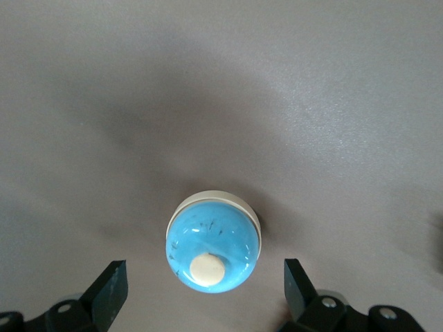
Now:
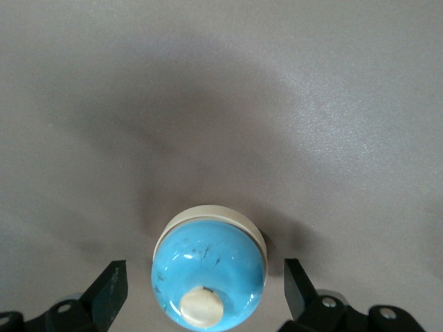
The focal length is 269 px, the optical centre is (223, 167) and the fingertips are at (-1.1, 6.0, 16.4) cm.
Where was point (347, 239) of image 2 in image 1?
[327, 219]
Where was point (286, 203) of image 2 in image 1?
[276, 189]
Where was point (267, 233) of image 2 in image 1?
[261, 214]
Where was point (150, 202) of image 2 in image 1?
[161, 187]
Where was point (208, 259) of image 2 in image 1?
[212, 231]
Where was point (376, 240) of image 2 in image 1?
[351, 219]
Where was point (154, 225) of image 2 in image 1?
[166, 207]
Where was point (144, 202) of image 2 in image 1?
[158, 187]
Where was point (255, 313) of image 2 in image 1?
[250, 281]
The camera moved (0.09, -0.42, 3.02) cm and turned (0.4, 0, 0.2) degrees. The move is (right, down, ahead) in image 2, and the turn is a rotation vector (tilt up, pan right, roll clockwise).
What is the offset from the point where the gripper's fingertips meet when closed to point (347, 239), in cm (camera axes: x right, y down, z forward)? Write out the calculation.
Same point in image 1: (327, 219)
Lens distortion: small
Corrected for the turn = (327, 219) rotated by (-0.4, 0, -0.2) degrees = (327, 221)
Shift in x = 327 - 347 = -20 px
Pixels from centre = 327 - 223 = 104 px
Depth = (focal length * move right - pixels from centre * move ahead) / shift = (269 * 0.09 - 104 * 3.02) / (-20) = (24.21 - 314.08) / (-20) = -289.87 / (-20) = 14.5 cm
Right of the camera: about 6.8 cm
Down from the camera: about 4.0 cm
Offset = (right, down, depth) - fingertips = (6.8, 4.0, 14.5) - (-1.1, 6.0, 16.4) = (7.9, -2.0, -1.9) cm
Between the fingers? no
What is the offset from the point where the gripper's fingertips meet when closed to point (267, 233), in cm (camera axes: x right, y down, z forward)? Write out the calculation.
Same point in image 1: (261, 214)
Lens distortion: small
Corrected for the turn = (261, 214) rotated by (-0.4, 0, -0.2) degrees = (261, 216)
Shift in y = 216 - 233 = -17 px
Pixels from centre = 216 - 167 = 49 px
Depth = (focal length * move down - pixels from centre * move ahead) / shift = (269 * (-0.42) - 49 * 3.02) / (-17) = (-112.98 - 147.98) / (-17) = -260.96 / (-17) = 15.4 cm
Right of the camera = (x - centre x) * depth / focal length = (267 - 223) * 15.4 / 269 = 2.5 cm
Down from the camera = (y - centre y) * depth / focal length = (233 - 167) * 15.4 / 269 = 3.8 cm
Offset = (right, down, depth) - fingertips = (2.5, 3.8, 15.4) - (-1.1, 6.0, 16.4) = (3.6, -2.2, -1.0) cm
Between the fingers? no
